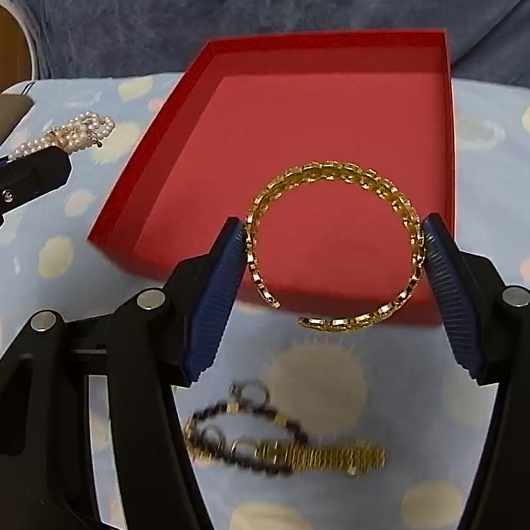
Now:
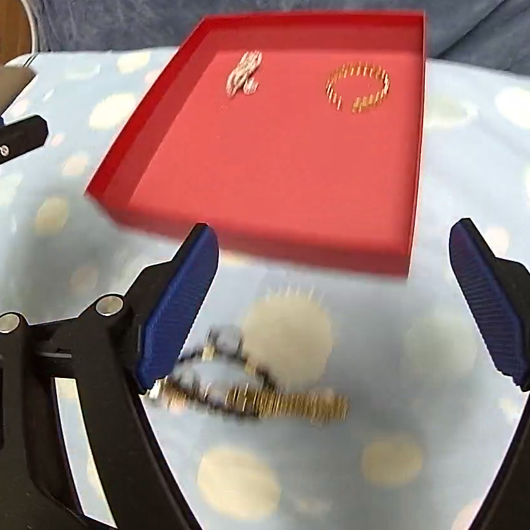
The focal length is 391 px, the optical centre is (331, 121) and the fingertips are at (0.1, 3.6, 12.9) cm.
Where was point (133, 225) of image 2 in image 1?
[139, 272]
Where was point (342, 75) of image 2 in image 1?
[360, 97]
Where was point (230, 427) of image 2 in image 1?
[260, 480]
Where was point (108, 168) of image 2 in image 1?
[113, 208]
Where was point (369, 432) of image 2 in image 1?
[408, 480]
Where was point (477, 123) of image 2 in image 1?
[504, 143]
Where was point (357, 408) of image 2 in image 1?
[395, 457]
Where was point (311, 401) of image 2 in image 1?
[346, 453]
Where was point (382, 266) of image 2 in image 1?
[415, 316]
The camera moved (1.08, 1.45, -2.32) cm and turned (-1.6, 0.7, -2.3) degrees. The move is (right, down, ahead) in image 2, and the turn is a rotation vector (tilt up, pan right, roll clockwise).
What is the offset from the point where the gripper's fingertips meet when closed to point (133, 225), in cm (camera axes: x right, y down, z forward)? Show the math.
In image 1: (139, 272)
Lens distortion: too large to triangulate
Depth ≈ 26.3 cm
Right of the camera ≈ -15.0 cm
Down from the camera ≈ 7.9 cm
Offset = (right, down, depth) - fingertips = (-15.0, 7.9, 26.3) - (0.1, 3.6, 12.9) = (-15.1, 4.3, 13.4) cm
Would the fingertips close on that exact spot? no
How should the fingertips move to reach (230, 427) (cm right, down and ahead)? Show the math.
In image 1: (260, 480)
Lens distortion: too large to triangulate
Depth ≈ 17.4 cm
Right of the camera ≈ -6.0 cm
Down from the camera ≈ 18.3 cm
Offset = (right, down, depth) - fingertips = (-6.0, 18.3, 17.4) - (0.1, 3.6, 12.9) = (-6.1, 14.7, 4.5) cm
Would the fingertips close on that exact spot? no
